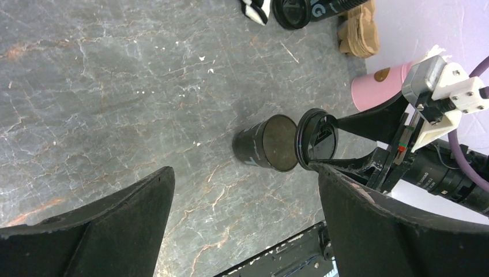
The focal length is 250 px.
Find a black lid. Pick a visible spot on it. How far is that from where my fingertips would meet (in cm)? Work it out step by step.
Where the fingertips would meet: at (245, 170), depth ≈ 14.9 cm
Black lid: at (316, 133), depth ≈ 34.1 cm
Ahead = object depth - fingertip depth = 34.1 - 14.9 = 19.2 cm
Right of the fingertips ≈ 9.5 cm
Down from the fingertips ≈ -2.7 cm
Distance = √(ahead² + right² + down²) = √(19.2² + 9.5² + (-2.7)²) = 21.6 cm
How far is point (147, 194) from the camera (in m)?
0.109
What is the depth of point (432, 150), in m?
0.252
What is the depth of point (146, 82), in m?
0.354
